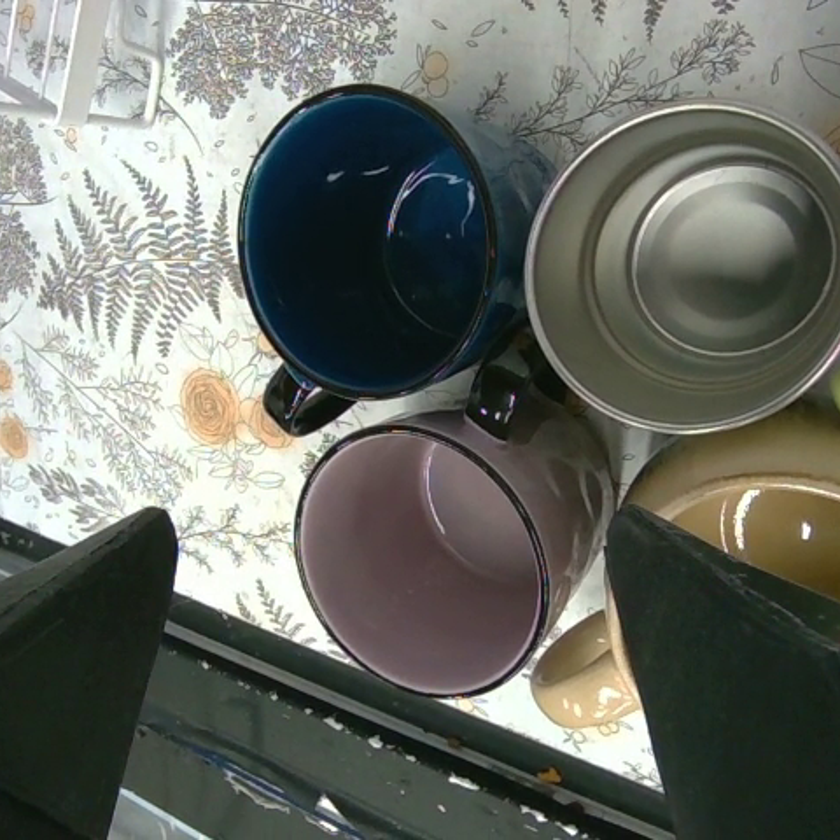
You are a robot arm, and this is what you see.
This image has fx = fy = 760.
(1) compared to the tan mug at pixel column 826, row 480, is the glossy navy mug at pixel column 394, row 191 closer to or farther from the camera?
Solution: farther
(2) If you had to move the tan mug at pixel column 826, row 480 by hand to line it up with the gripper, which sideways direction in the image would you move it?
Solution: left
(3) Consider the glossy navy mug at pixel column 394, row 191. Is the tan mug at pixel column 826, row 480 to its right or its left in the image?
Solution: right
